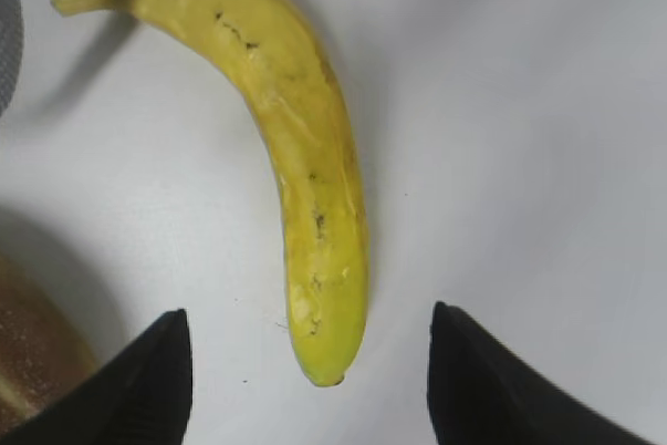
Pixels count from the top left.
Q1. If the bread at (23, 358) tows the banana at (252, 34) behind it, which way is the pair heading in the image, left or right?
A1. left

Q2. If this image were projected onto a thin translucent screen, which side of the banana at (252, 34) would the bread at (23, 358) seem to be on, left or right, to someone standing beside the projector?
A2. left

